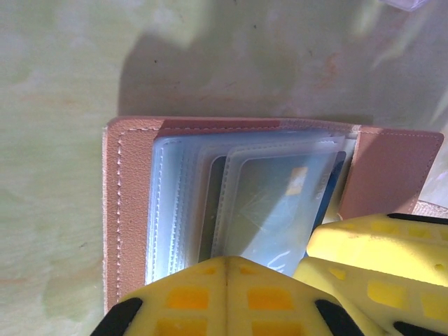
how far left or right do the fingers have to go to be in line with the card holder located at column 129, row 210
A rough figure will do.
left: 3 centimeters
